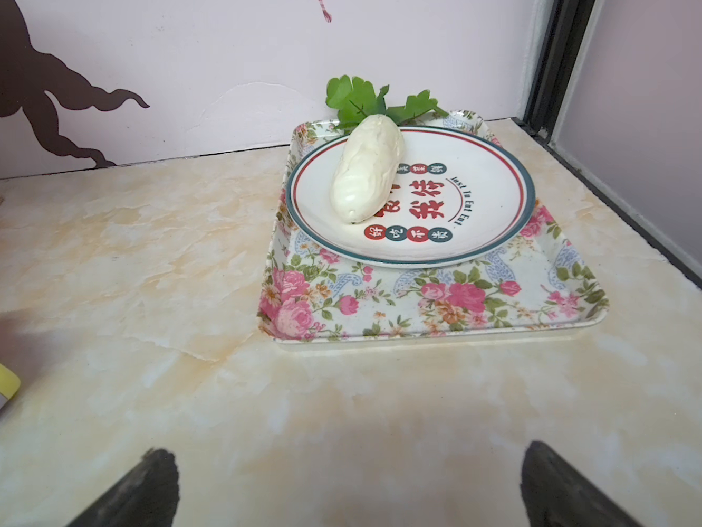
- L/R offset to the tray @ (431, 294) from the tips? No need to be exact. Spell it out.
- right: fifty-five millimetres
- The tray @ (431, 294): still ahead of the fingertips after they advance 100 millimetres in the direction they face?
- yes
- Say whether the plate @ (473, 207) is less than 320 millimetres from the pincer tips.
- yes
